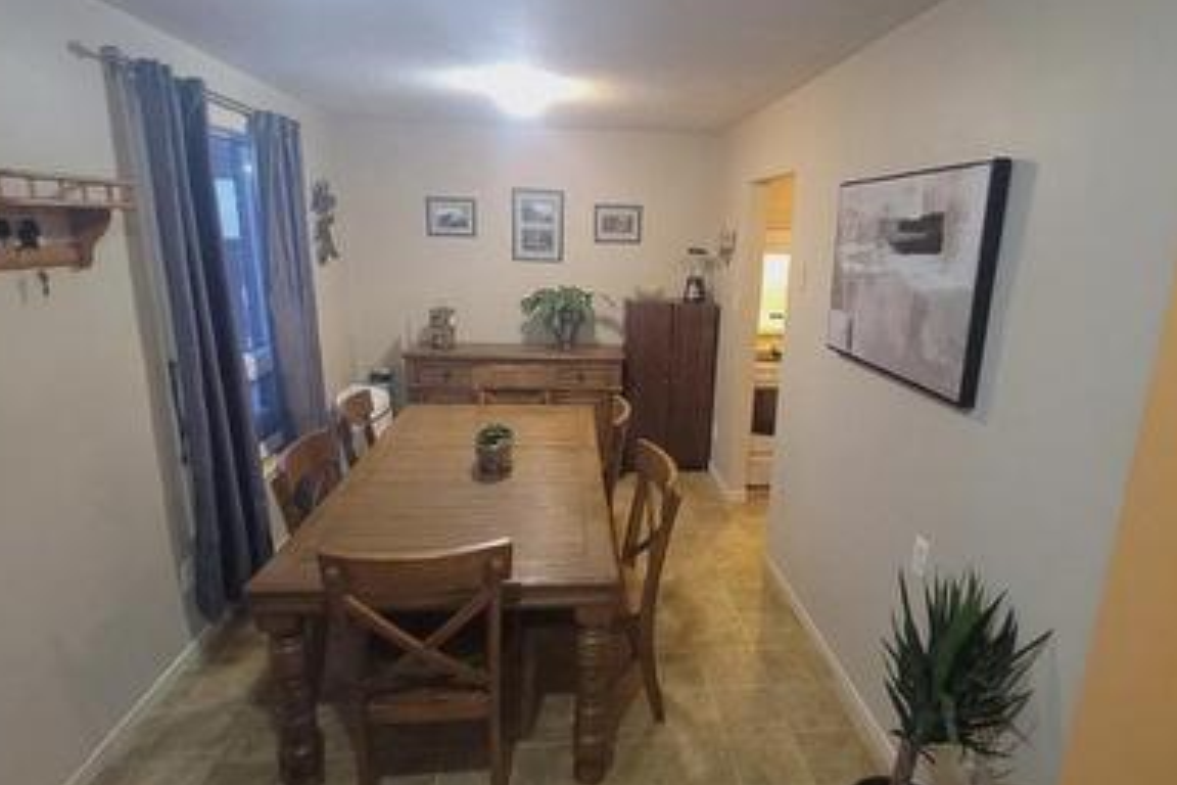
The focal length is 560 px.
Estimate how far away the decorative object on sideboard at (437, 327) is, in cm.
387.2
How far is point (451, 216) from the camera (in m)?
3.932
